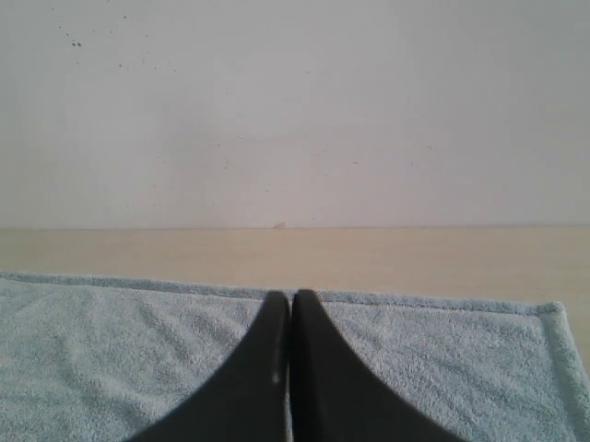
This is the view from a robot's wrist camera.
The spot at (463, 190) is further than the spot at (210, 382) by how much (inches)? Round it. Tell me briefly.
Around 22 in, I think.
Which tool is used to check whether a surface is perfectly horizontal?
A spirit level
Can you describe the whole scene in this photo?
A grayish-blue towel is spread over a light wooden surface in front of a plain pale wall. Dark gripper fingers reach in from the bottom of the view. The rest of the scene is almost bare, apart from a tiny object near the base of the wall.
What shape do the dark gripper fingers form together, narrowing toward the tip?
Triangle
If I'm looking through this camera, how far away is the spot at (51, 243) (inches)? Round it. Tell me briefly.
The depth is 32 in.
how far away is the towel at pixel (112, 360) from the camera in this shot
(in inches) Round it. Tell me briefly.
It's about 19 in away.
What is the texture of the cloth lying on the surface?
Fuzzy, like terry cloth
